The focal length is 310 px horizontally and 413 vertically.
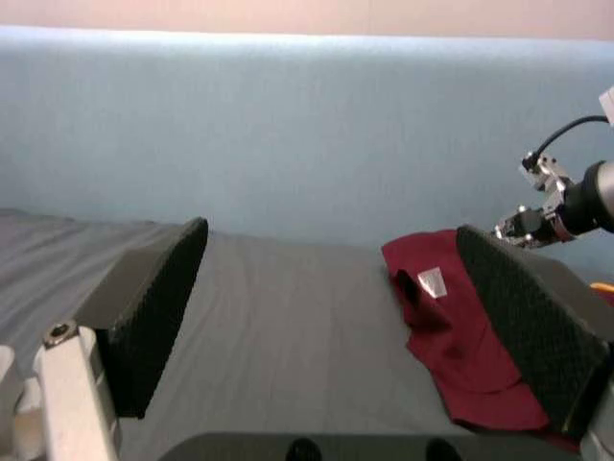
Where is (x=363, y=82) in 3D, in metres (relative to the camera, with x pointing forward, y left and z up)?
(0.480, -0.091, 0.173)

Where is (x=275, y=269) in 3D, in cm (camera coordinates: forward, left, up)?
(52.5, 4.8, -4.8)

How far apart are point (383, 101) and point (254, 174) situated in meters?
0.236

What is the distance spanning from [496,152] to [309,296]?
1.125ft

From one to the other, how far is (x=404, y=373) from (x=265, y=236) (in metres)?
0.320

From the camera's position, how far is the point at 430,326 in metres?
0.414

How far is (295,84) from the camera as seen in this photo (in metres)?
0.494

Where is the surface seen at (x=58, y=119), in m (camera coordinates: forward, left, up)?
(0.560, 0.448, 0.152)

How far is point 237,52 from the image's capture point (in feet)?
1.604

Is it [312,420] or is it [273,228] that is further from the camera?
[273,228]

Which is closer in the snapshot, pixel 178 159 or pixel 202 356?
pixel 202 356

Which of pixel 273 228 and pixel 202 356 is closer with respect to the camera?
pixel 202 356

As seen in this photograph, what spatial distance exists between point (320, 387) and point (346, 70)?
345 mm

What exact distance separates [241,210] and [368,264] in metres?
0.246

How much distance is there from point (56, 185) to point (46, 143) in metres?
0.065

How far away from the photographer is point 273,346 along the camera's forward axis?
15.89 inches

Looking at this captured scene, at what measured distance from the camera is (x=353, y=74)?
478 mm

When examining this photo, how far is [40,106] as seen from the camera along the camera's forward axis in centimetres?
55.5

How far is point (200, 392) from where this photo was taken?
352mm

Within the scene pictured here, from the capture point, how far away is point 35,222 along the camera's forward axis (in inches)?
24.27

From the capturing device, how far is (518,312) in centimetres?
9.2
